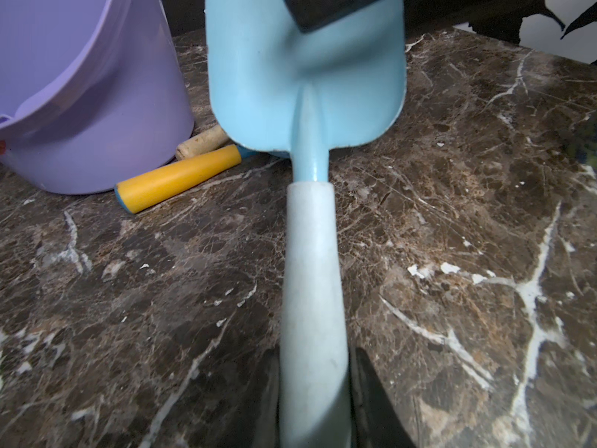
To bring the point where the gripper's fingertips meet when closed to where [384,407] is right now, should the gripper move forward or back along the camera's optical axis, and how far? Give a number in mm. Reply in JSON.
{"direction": "back", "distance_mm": 30}

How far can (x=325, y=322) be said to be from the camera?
7.6cm

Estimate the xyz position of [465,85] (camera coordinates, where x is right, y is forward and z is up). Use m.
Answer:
(0.226, 0.319, 0.175)

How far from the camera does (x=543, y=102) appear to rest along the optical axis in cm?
28.7

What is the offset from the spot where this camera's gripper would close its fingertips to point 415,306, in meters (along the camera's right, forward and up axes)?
(0.071, 0.066, -0.003)

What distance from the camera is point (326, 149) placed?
0.091 meters

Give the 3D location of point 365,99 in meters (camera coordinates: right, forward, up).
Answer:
(0.026, 0.093, 0.045)

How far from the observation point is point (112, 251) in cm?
20.2

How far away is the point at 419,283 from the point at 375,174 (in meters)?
0.105

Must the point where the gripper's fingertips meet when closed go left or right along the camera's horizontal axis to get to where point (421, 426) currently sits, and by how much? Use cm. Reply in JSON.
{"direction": "right", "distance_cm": 5.7}

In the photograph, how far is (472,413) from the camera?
0.129 meters

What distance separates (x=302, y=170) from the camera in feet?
0.290

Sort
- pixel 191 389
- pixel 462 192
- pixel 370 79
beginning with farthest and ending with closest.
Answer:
pixel 462 192, pixel 191 389, pixel 370 79

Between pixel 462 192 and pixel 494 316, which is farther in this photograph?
pixel 462 192

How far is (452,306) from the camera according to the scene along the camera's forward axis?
0.160 m

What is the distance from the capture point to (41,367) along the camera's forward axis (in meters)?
0.159

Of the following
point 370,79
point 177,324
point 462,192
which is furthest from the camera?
point 462,192

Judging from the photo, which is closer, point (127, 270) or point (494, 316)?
point (494, 316)

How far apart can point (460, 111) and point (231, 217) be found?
0.939ft

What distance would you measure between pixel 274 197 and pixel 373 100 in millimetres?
142

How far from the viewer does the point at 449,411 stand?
130 mm

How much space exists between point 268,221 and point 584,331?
0.221 meters

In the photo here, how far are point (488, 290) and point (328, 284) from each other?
150mm

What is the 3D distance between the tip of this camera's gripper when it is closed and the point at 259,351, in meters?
0.069

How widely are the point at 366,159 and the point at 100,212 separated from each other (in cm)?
24.2

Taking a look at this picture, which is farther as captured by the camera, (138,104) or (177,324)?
(138,104)

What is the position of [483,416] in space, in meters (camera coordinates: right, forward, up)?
(0.098, 0.128, -0.095)
